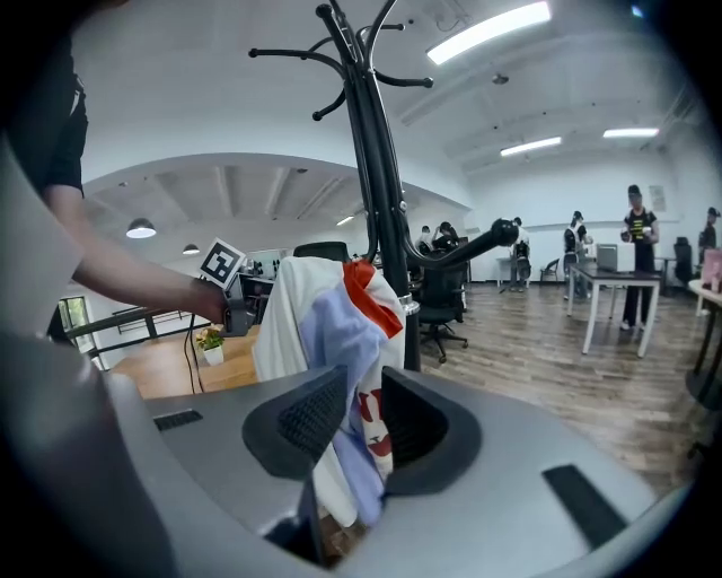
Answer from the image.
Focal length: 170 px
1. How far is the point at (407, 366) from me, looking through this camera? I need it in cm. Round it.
22 cm
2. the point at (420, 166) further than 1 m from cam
Yes
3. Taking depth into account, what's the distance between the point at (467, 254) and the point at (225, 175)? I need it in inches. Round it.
199 in
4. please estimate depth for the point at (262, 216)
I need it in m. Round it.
5.55 m
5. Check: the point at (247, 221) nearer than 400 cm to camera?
No
